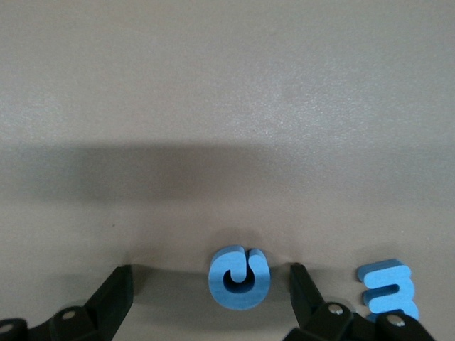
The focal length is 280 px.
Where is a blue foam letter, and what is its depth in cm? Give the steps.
Position in the image: (239, 273)
Endpoints: (239, 246), (239, 310)
Span in pixels = 310 - 246 = 64 px
Real span: about 3.2 cm
Distance = focal length * real span / span in pixels = 280 * 3.2 / 64 = 14.0 cm
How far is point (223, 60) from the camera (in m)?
0.133
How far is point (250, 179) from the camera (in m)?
0.139
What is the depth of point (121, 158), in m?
0.138
